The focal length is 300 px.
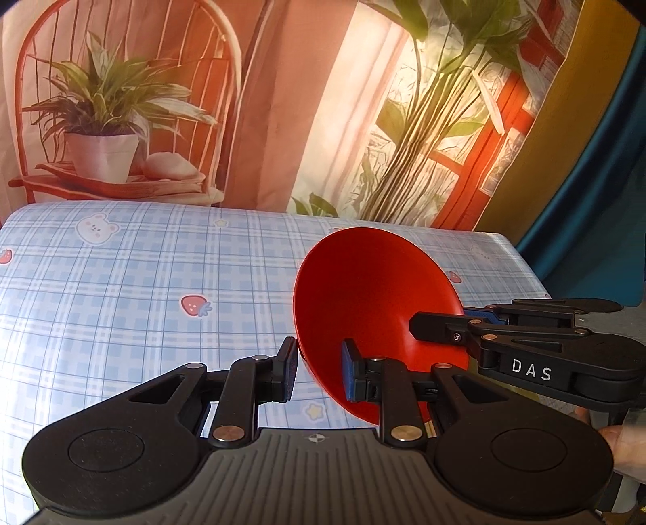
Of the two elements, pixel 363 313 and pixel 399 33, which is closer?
pixel 363 313

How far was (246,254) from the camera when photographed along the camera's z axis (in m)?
0.34

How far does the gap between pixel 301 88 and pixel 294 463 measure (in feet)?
1.43

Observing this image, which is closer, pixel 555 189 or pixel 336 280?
pixel 336 280

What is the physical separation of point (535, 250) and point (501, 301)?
15.76 inches

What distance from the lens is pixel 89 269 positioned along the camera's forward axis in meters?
0.25

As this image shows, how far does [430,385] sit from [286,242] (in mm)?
303

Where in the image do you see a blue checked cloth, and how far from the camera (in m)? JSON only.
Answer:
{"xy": [121, 303], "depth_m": 0.242}

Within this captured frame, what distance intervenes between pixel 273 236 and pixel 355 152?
20.7 cm

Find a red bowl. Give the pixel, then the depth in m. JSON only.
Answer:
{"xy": [375, 299], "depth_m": 0.187}

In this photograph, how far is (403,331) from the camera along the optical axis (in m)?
0.19

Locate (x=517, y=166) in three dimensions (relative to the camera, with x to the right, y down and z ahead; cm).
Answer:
(48.2, -25.0, 57.6)

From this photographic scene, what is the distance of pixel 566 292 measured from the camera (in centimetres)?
49.0

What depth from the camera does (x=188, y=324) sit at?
254 millimetres

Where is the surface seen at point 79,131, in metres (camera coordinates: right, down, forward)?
(-0.385, -0.225, 0.328)

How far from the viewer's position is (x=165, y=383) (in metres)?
0.07

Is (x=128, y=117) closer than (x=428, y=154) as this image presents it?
Yes

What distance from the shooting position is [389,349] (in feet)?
0.59

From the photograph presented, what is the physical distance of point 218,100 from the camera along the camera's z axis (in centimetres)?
36.1
